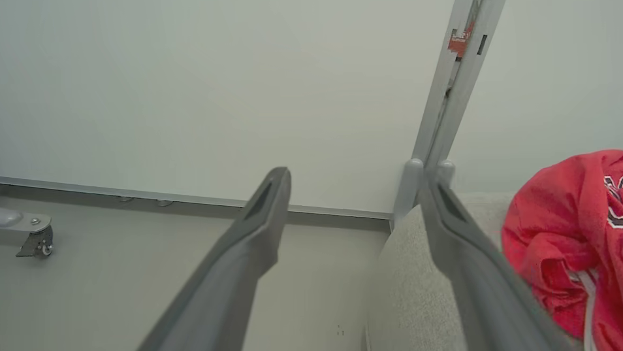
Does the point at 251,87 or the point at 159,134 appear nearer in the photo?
the point at 251,87

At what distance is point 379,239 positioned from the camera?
0.804 meters

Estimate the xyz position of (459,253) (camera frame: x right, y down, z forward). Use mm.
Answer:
(36, 19, 75)

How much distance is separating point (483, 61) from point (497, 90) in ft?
0.223

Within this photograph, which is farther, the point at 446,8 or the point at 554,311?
the point at 446,8

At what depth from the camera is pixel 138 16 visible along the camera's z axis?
1.856 feet

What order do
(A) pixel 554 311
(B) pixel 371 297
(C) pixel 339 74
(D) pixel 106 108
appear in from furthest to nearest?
(D) pixel 106 108 → (C) pixel 339 74 → (B) pixel 371 297 → (A) pixel 554 311

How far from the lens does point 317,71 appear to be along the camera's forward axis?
0.594m

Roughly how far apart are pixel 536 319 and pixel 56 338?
0.743 meters

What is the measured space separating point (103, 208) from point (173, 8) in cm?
54.7

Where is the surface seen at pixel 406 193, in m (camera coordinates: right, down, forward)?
(0.218, 0.039, 0.712)

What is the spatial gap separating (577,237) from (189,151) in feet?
2.219

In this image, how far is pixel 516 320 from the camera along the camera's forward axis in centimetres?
5.8

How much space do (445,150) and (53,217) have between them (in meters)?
0.927

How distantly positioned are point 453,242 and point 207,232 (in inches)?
30.61

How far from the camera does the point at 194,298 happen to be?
68mm

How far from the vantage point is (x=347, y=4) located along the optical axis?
53.0cm

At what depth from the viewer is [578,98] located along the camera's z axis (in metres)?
0.574

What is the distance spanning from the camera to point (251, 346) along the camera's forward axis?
22.44 inches

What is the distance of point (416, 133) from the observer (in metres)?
0.646

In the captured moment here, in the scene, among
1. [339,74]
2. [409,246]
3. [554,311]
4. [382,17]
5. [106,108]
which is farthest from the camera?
[106,108]

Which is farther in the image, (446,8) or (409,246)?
(446,8)

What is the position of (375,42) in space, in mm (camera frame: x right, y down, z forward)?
(115, -238, 559)
